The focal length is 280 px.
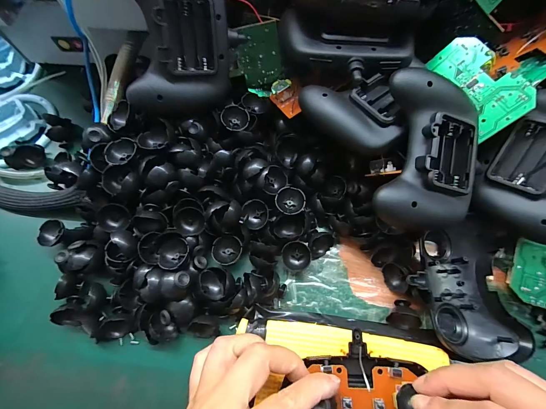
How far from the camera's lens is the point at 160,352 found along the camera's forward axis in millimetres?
238

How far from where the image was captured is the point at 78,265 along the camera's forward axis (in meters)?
0.245

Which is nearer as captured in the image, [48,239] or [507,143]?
[507,143]

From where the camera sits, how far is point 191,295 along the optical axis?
23.6 cm

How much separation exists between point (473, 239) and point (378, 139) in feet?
0.476

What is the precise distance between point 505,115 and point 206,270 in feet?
0.926

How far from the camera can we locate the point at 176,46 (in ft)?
0.751

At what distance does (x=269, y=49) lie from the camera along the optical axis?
10.70 inches

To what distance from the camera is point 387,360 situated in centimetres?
20.3

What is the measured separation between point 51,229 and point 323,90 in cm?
28.8

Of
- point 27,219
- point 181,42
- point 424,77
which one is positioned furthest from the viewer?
point 27,219

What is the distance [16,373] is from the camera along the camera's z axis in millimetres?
243

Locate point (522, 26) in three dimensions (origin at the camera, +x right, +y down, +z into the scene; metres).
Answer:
(0.234, -0.167, 0.261)

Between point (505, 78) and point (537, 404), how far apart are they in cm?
23.4

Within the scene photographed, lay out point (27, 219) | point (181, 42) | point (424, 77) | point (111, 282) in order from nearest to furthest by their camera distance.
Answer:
point (424, 77), point (181, 42), point (111, 282), point (27, 219)

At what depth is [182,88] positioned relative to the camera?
0.794 ft

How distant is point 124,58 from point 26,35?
0.618ft

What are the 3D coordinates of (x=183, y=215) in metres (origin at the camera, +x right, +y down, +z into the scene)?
(-0.080, 0.010, 0.248)

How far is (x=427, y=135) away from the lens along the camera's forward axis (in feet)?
0.686

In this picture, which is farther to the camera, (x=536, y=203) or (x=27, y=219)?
(x=27, y=219)

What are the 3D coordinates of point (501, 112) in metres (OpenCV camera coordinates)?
(0.190, -0.077, 0.232)

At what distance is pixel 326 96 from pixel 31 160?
1.086ft

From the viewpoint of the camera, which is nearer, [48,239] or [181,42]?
[181,42]
